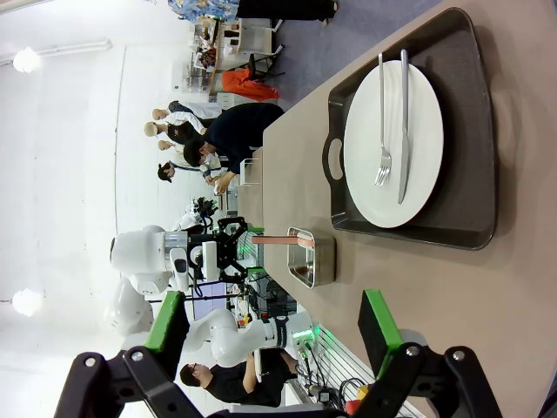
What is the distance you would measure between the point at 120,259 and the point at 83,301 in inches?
167.68

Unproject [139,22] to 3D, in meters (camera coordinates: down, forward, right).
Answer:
(-2.859, 3.754, -2.086)

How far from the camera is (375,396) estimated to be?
0.253ft

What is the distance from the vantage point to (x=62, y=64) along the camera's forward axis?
3.51m

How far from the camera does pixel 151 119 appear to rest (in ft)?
13.12

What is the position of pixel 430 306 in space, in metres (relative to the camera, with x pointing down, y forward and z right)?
(0.133, 0.403, 0.216)

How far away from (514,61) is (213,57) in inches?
171.75

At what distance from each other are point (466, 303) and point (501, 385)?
0.12 m

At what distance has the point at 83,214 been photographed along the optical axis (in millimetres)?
3800

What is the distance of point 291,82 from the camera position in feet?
11.54

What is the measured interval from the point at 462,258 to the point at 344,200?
0.31 meters

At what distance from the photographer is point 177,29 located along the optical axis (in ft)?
12.95

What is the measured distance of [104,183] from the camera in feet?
12.70

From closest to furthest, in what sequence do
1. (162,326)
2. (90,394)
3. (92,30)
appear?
(90,394) → (162,326) → (92,30)

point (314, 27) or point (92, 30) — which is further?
point (92, 30)

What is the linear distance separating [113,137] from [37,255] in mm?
2076

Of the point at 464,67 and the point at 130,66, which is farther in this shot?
the point at 130,66

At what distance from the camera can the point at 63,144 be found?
3.65m

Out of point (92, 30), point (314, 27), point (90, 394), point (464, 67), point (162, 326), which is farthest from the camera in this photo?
point (92, 30)

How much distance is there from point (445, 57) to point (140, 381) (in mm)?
459

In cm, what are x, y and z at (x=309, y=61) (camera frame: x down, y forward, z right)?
(-157.4, 297.8, 30.5)

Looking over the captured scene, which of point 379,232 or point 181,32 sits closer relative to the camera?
point 379,232

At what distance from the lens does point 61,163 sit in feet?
12.00
